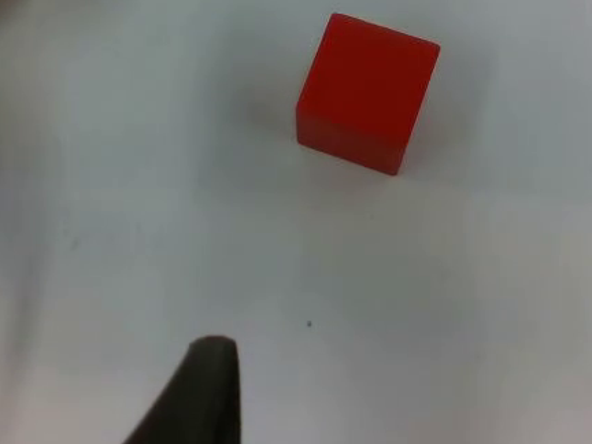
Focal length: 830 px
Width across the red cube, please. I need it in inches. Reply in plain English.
About 1.9 in across.
